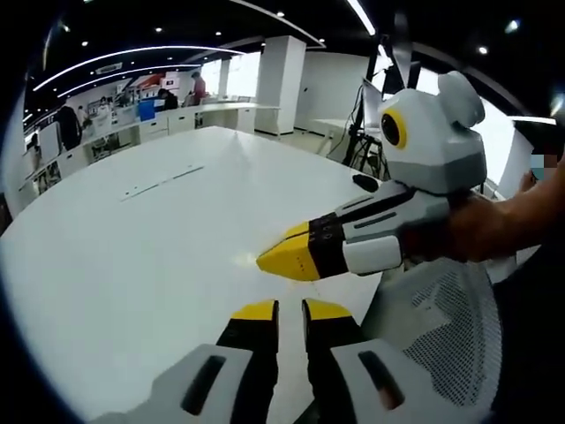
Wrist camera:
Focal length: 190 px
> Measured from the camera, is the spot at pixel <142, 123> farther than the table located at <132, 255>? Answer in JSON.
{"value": true}
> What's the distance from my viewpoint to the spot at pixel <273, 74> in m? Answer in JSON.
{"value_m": 2.87}
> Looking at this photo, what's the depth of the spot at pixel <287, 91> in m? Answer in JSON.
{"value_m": 3.06}
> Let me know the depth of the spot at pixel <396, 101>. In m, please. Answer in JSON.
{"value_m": 0.09}
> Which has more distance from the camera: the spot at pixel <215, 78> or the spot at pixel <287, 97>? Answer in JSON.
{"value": "spot at pixel <215, 78>"}
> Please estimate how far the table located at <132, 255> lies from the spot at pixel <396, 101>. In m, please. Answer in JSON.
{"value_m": 0.41}
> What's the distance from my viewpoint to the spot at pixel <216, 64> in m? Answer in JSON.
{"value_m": 3.61}
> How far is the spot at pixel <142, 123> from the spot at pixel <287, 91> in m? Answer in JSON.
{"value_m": 2.68}
